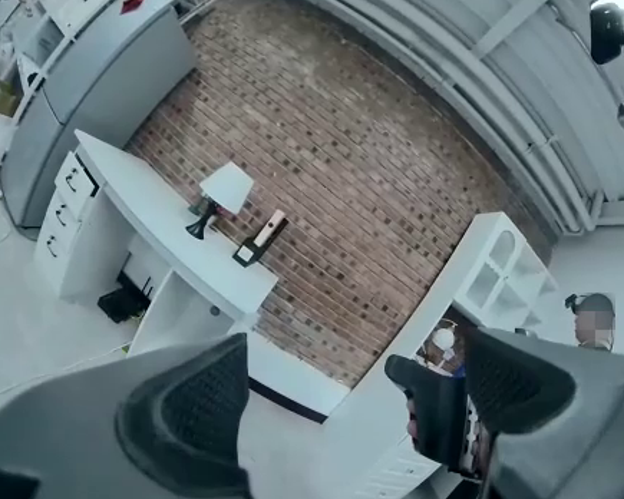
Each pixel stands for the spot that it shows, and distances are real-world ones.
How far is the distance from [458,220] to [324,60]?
1470 millimetres

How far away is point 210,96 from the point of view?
3.977 feet

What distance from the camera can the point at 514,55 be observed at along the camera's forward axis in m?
0.699

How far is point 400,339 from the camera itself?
3.983 feet

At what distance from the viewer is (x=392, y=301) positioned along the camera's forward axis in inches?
51.98

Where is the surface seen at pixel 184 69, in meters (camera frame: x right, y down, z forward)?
(-0.898, -1.134, 1.087)

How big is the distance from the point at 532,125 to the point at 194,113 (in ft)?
7.262

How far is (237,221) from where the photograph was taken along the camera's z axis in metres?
1.280

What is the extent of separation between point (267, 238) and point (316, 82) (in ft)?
3.503

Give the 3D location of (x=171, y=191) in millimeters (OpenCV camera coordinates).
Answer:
(-855, -328, 1206)

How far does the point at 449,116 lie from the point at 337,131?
87.8 cm

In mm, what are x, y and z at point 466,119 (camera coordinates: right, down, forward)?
(1149, -992, 1206)

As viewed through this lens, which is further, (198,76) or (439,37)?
(198,76)

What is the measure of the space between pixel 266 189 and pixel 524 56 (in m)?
1.934

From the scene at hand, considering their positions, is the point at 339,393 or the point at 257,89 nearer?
the point at 257,89

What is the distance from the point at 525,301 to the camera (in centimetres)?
102.4

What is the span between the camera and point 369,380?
1.243m

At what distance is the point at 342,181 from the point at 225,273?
82.8 cm

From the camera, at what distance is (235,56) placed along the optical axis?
1.184 meters

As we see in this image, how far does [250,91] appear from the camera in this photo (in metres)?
1.209
